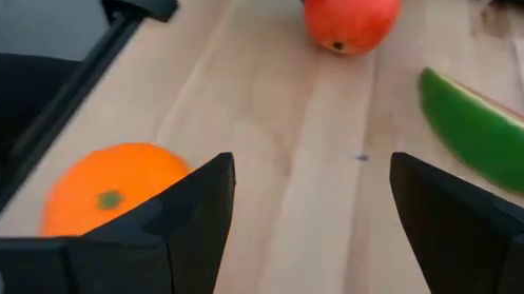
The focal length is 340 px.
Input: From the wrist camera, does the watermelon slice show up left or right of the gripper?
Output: Right.
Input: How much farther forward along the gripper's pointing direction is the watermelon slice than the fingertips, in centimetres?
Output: About 11.3 cm.
